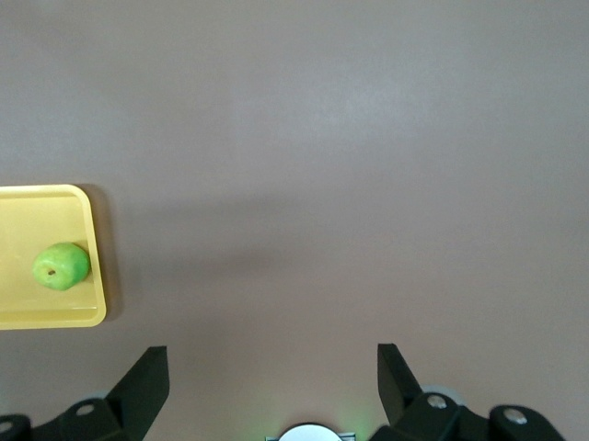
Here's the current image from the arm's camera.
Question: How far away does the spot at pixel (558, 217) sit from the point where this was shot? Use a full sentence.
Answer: The z-distance from the camera to the spot at pixel (558, 217) is 63.4 centimetres.

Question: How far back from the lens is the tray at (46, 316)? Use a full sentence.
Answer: Looking through the camera, the tray at (46, 316) is about 66.3 centimetres away.

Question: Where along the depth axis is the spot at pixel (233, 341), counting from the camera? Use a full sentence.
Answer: The distance from the camera to the spot at pixel (233, 341) is 68.9 centimetres.

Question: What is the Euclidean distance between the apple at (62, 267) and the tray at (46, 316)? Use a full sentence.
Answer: From the apple at (62, 267) to the tray at (46, 316) it is 15.1 centimetres.

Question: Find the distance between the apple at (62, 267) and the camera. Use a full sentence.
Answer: The apple at (62, 267) lies at roughly 58.6 centimetres from the camera.

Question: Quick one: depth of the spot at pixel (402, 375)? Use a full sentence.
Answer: Measured from the camera, the spot at pixel (402, 375) is 12.0 centimetres away.

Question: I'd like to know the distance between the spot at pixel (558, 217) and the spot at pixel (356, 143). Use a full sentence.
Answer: A straight line from the spot at pixel (558, 217) to the spot at pixel (356, 143) would be 38.9 centimetres long.

